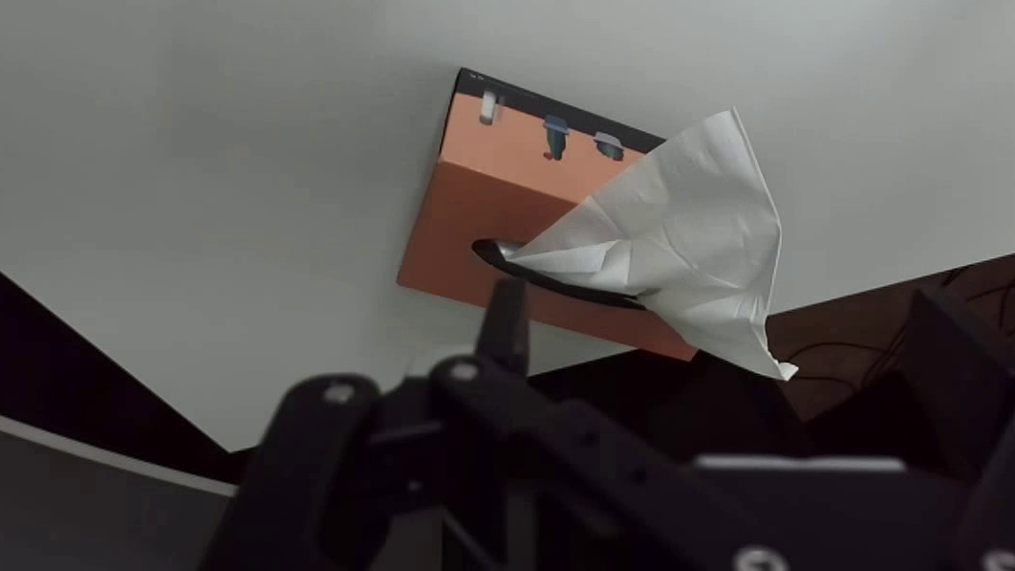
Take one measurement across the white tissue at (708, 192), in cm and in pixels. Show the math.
True span: about 13.3 cm
Edges: (654, 311), (741, 123)
Span in pixels = sqrt((741 - 654)^2 + (311 - 123)^2) = 207 px
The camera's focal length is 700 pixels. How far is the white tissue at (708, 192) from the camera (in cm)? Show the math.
Distance from the camera = focal length * true span / span in pixels = 700 * 13.3 / 207 = 45.0 cm
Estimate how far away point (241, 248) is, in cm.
62.7
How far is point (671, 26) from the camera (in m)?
0.51
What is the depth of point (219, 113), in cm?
53.9
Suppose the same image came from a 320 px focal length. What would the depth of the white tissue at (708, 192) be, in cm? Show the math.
Distance from the camera = focal length * true span / span in pixels = 320 * 13.3 / 207 = 20.6 cm
